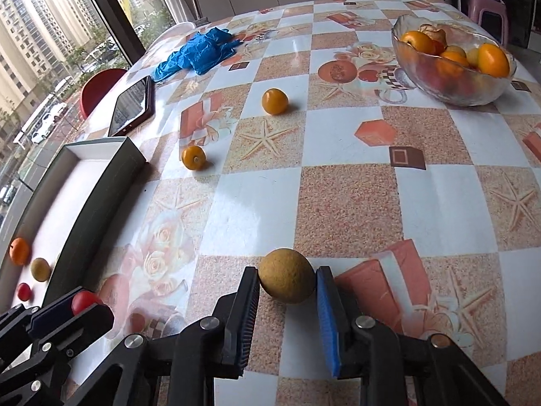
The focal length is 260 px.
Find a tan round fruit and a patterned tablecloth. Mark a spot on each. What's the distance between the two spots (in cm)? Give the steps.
Tan round fruit: at (287, 275), depth ≈ 11.0 cm
Patterned tablecloth: at (350, 193), depth ≈ 15.6 cm
Difference in the image plane ≈ 5.6 cm
Depth difference = 15.6 - 11.0 = 4.6 cm
Total distance = √(difference in the image plane² + depth difference²) = √(5.6² + 4.6²) = 7.2 cm
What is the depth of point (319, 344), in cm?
11.5
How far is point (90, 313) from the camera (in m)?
0.101
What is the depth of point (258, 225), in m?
0.159
